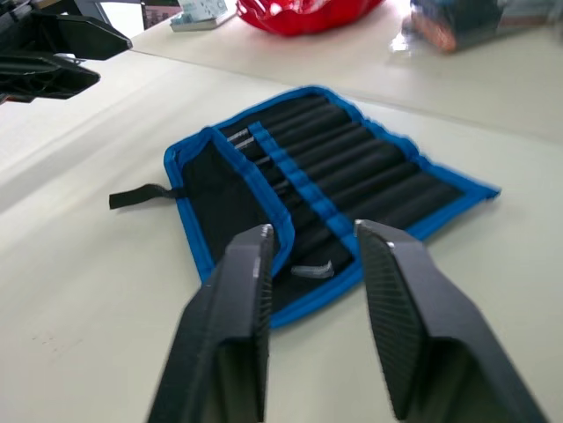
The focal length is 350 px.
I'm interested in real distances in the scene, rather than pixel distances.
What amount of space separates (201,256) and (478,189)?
0.173 metres

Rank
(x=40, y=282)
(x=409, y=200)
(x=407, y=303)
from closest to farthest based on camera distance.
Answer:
(x=407, y=303) < (x=409, y=200) < (x=40, y=282)

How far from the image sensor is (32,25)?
0.261 meters

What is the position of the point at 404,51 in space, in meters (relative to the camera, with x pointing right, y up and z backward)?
(0.129, 0.165, -0.357)

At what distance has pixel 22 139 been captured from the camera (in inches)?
18.18

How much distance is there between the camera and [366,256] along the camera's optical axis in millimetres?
91

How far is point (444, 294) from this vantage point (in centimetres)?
6.2

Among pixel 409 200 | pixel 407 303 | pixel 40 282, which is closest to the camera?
pixel 407 303

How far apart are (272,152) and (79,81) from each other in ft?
0.489

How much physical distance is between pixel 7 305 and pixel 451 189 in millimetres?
319

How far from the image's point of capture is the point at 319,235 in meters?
0.203

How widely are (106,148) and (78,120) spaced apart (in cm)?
12.3

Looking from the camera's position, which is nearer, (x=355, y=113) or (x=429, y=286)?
(x=429, y=286)

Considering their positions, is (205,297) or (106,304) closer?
(205,297)

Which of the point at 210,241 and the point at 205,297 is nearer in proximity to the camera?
the point at 205,297

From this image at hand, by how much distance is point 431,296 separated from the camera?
62 millimetres

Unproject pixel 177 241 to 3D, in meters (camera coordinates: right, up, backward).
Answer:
(-0.074, -0.023, -0.243)

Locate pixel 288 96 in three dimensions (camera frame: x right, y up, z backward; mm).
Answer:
(7, 109, -332)

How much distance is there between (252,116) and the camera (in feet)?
1.063

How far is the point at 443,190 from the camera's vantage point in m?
0.201

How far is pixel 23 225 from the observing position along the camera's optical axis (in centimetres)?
31.9

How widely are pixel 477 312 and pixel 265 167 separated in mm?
218

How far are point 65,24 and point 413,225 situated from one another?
298mm
